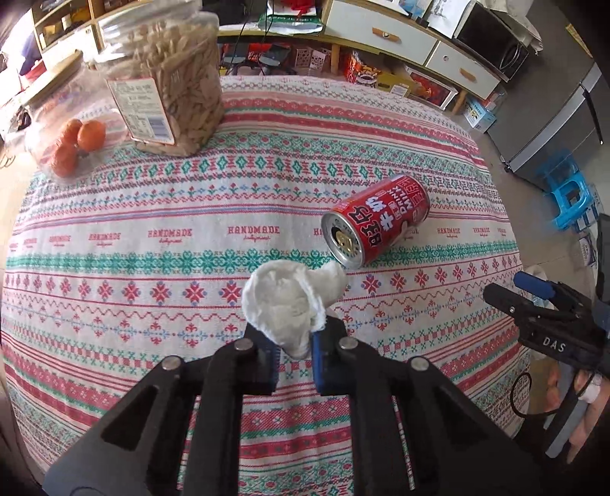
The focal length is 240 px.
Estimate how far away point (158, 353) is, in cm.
13.8
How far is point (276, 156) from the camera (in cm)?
21.4
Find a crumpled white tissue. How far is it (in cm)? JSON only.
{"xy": [286, 305], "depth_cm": 9.1}
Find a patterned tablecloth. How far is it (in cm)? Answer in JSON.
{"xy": [153, 290], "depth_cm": 15.4}
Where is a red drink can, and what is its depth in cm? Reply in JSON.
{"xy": [381, 221], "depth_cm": 15.5}
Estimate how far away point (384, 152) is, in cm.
24.8
